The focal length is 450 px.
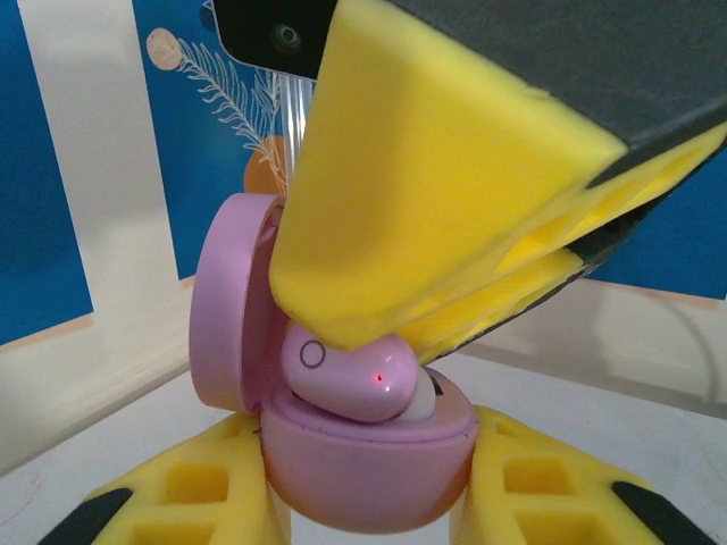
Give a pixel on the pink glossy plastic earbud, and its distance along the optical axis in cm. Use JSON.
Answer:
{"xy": [351, 380], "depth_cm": 6.2}

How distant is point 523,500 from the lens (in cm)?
5.7

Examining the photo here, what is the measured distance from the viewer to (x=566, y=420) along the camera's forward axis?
1.744 ft

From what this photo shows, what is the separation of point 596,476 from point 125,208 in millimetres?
615

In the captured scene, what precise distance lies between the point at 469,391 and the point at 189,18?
62.9 centimetres

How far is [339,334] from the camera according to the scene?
5.5 cm

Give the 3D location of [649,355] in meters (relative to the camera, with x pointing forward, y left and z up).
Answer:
(0.614, -0.395, -0.117)

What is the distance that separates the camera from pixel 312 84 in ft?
2.52

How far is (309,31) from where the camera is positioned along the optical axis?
12.4 centimetres

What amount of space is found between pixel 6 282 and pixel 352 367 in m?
0.55

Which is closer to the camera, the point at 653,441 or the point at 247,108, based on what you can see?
the point at 653,441

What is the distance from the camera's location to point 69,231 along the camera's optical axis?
0.51 metres

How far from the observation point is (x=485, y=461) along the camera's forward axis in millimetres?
66

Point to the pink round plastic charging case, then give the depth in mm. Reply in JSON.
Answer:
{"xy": [364, 464], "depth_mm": 63}

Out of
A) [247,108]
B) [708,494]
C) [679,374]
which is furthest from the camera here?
[247,108]

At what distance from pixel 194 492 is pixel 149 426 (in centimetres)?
54.9

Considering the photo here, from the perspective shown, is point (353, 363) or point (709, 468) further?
point (709, 468)

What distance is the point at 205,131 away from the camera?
2.137ft

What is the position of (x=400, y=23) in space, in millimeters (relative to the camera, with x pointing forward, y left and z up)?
(44, -4, 25)
